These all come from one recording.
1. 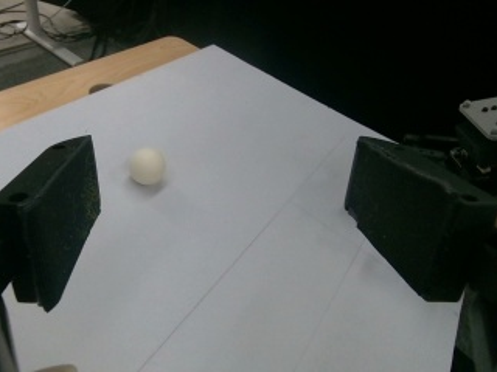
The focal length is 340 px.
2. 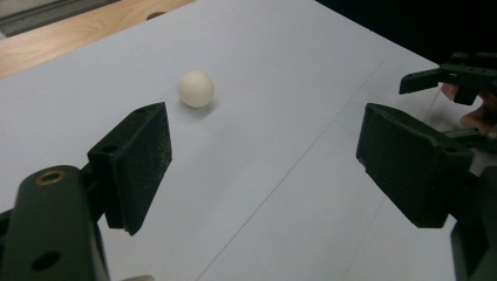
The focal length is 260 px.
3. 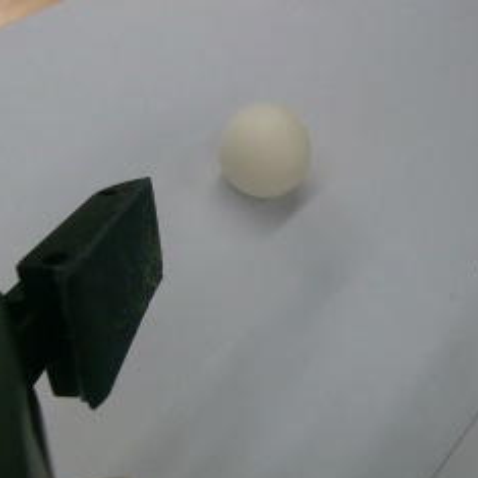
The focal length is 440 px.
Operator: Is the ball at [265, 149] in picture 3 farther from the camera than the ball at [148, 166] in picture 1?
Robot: no
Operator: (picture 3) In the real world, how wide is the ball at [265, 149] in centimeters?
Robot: around 3.8 centimeters
